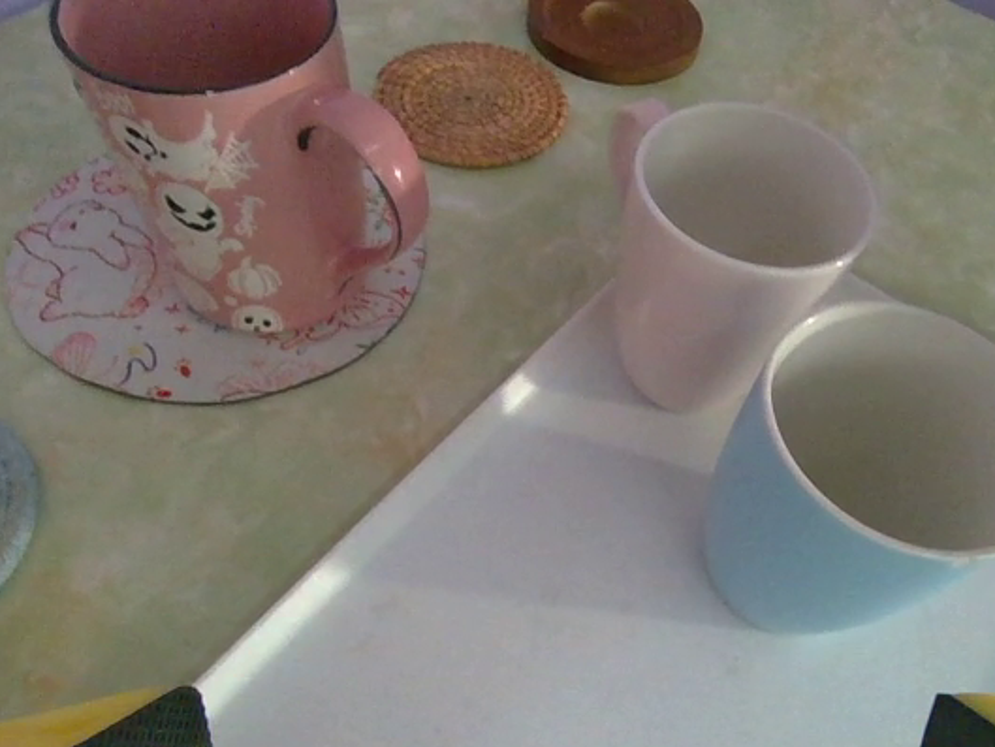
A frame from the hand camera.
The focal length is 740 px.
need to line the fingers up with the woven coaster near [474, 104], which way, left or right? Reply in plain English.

In this image, the woven coaster near [474, 104] sits on the gripper's left.

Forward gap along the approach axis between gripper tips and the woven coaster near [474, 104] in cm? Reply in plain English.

The approach-axis offset between the TCP and the woven coaster near [474, 104] is 37.8cm.

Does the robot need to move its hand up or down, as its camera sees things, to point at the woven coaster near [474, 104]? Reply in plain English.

In this camera frame, the fingers aim at the woven coaster near [474, 104] once they move up.

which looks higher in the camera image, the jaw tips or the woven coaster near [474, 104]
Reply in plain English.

The woven coaster near [474, 104] is higher in the camera image.

